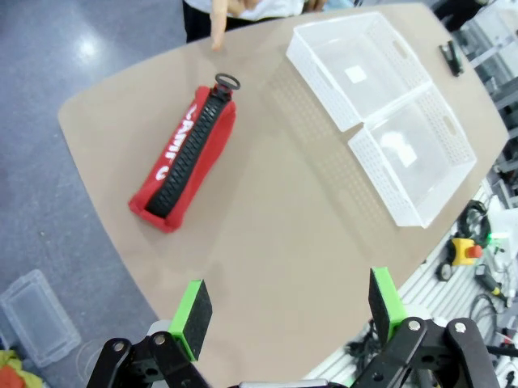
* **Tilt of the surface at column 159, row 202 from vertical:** 49°
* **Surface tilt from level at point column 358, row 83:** 0°
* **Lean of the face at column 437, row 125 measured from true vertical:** 8°
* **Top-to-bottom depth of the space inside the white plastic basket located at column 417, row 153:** 7.1 cm
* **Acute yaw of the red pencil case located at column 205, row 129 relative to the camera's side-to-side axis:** 64°
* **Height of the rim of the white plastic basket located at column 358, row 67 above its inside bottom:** 7.2 cm
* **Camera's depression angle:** 70°
